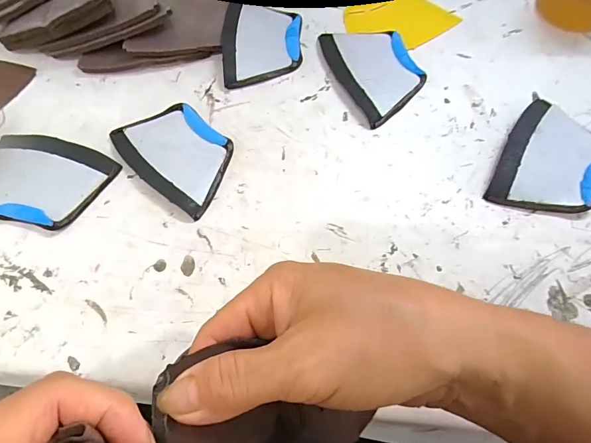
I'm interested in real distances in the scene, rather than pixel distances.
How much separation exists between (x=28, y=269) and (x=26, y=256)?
0.012 meters

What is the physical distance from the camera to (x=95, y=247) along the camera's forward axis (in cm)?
28.6

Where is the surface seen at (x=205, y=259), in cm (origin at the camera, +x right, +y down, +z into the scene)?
(-6.7, 2.8, 28.6)

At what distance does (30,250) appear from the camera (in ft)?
0.931

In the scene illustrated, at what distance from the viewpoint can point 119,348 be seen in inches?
10.25

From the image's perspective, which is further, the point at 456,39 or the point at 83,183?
the point at 456,39

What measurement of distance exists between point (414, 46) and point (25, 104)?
356 mm

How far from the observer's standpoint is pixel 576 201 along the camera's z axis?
0.302 metres

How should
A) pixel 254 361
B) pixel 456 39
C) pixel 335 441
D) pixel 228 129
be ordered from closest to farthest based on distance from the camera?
pixel 254 361 → pixel 335 441 → pixel 228 129 → pixel 456 39

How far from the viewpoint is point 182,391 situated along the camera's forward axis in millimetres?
146

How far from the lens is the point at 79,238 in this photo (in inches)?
11.37

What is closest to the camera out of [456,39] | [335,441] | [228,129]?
[335,441]

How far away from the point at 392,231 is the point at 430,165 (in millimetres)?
67

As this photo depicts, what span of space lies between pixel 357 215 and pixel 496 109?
0.518ft

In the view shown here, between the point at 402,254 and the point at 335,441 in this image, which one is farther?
the point at 402,254

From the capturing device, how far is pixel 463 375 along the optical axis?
0.145m

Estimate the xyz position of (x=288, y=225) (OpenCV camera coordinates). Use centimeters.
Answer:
(-0.6, 0.3, 29.7)

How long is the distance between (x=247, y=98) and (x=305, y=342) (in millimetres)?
257

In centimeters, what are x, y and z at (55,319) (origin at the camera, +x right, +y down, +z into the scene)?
(-17.0, 7.0, 26.5)

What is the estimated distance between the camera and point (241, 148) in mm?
322

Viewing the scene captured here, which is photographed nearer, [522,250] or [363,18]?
[522,250]

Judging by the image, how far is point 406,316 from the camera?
0.142 metres

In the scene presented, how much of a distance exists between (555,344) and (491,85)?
0.275 meters
